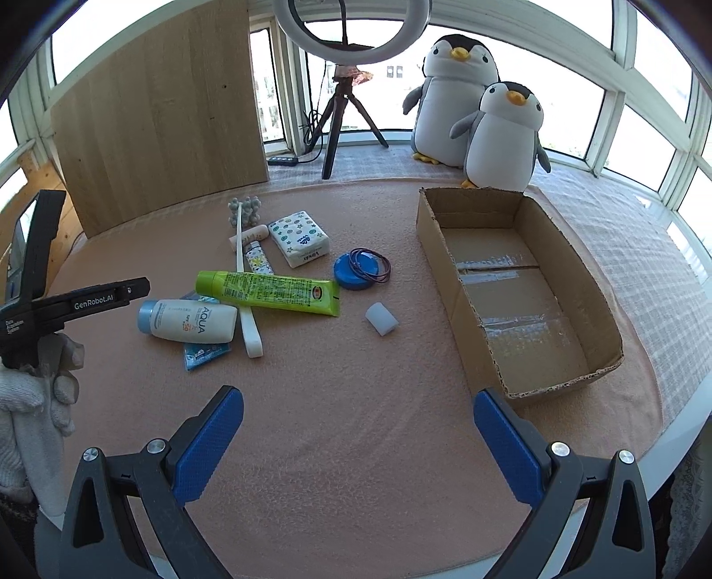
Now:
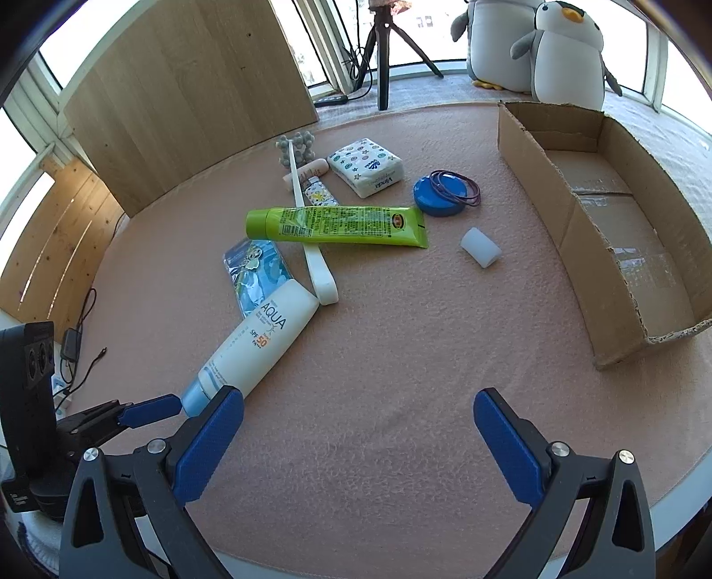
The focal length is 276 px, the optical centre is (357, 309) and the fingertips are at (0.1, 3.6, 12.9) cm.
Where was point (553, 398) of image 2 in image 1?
[434, 438]
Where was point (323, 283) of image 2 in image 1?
[252, 340]
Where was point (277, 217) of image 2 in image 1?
[221, 279]
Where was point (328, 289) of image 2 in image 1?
[255, 346]
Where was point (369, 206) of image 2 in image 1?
[295, 278]
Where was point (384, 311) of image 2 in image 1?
[299, 366]
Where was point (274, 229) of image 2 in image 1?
[218, 289]
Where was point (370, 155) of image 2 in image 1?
[303, 230]
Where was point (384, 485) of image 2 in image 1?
[297, 500]
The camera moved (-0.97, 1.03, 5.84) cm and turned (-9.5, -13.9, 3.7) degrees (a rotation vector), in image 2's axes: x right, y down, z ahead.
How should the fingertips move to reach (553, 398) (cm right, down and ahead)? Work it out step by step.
Same point in image 1: (434, 438)
Lens distortion: too large to triangulate
Depth ≈ 14.1 cm
Right of the camera ≈ 13.0 cm
Down from the camera ≈ 5.9 cm
Offset = (right, down, depth) − fingertips = (13.0, 5.9, 14.1) − (0.1, 3.6, 12.9) = (12.9, 2.3, 1.2) cm
Would the fingertips close on that exact spot? no
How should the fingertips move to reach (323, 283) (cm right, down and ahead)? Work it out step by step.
Same point in image 1: (252, 340)
Lens distortion: too large to triangulate
Depth ≈ 20.5 cm
Right of the camera = (x − centre x) × depth ÷ focal length = (323 − 357) × 20.5 ÷ 276 = -2.5 cm
Down from the camera = (y − centre y) × depth ÷ focal length = (283 − 309) × 20.5 ÷ 276 = -1.9 cm
Offset = (right, down, depth) − fingertips = (-2.5, -1.9, 20.5) − (0.1, 3.6, 12.9) = (-2.6, -5.5, 7.6) cm
Would the fingertips close on that exact spot? no
